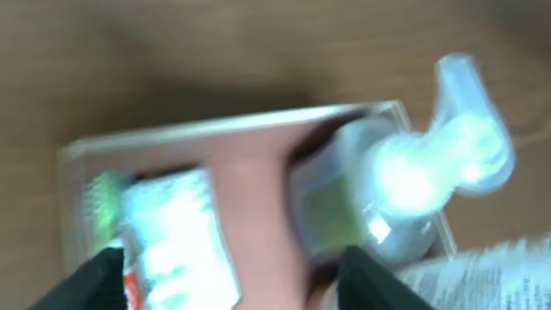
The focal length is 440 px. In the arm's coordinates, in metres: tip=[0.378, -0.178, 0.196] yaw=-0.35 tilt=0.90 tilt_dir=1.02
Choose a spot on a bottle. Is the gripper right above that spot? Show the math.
Bottle: pixel (416, 164)
Going straight down, the gripper lands at: (145, 296)
Error right in the picture ~ 0.107 m
Error up in the picture ~ 0.053 m
Picture right, in the arm's axes = (cos(yaw), sin(yaw)) = (cos(-0.35), sin(-0.35)) = (0.939, -0.343)
Picture up, in the arm's axes = (-sin(yaw), cos(yaw)) = (0.343, 0.939)
Move = error right * picture right + error up * picture up = 0.107 * (0.939, -0.343) + 0.053 * (0.343, 0.939) = (0.119, 0.013) m
Goal = tip + move = (0.378, -0.178) + (0.119, 0.013) = (0.497, -0.165) m
Distance to move = sqrt(0.119**2 + 0.013**2) = 0.120 m
Lined up (within 0.02 m)? 0.120 >= 0.02, so no
